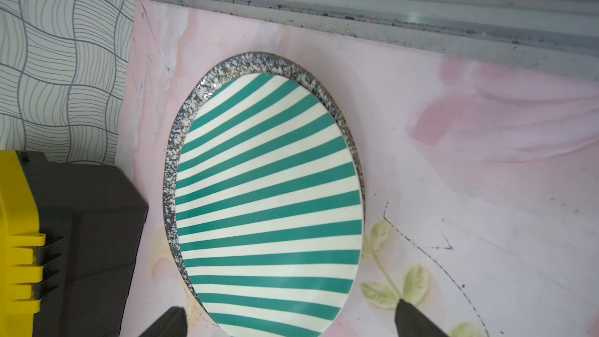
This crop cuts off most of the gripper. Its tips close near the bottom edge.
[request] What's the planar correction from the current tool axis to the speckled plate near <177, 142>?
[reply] Translate 14.8 centimetres to the left and 0.6 centimetres up.
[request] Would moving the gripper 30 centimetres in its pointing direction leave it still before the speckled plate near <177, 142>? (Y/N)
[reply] N
